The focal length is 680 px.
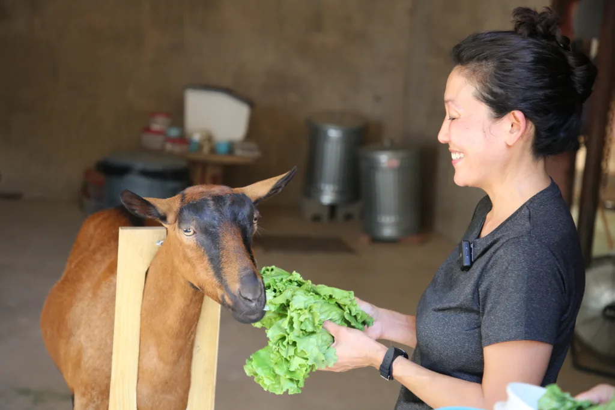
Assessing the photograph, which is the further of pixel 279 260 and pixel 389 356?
pixel 279 260

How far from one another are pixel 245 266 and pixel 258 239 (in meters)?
5.32

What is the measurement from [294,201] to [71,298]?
6.15 metres

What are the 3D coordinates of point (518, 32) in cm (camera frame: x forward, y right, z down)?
(178, 55, -45)

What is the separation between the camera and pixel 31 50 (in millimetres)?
7941

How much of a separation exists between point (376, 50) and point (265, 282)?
7.02 m

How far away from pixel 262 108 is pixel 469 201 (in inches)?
115

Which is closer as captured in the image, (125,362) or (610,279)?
(125,362)

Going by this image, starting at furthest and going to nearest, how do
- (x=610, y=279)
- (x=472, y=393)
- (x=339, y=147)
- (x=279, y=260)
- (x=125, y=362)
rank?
(x=339, y=147) > (x=279, y=260) > (x=610, y=279) > (x=125, y=362) > (x=472, y=393)

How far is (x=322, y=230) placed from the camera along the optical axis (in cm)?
778

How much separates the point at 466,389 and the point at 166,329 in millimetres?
985

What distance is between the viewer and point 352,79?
28.4 ft

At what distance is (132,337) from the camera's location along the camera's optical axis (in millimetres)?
2176

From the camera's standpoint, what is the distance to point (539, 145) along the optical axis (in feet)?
5.62

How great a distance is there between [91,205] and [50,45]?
2.29 meters

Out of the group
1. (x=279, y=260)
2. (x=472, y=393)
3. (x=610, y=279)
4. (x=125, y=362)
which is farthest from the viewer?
(x=279, y=260)

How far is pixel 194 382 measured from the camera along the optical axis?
2.27m

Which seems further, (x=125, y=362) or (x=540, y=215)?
(x=125, y=362)

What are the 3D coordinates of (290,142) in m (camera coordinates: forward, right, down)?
(8.68, -0.21, -0.80)

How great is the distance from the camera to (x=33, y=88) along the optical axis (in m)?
8.03

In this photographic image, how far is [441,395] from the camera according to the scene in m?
1.68

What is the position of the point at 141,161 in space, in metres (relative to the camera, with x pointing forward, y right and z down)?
(4.93, -1.21, -0.31)

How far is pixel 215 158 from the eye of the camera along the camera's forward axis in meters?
7.09
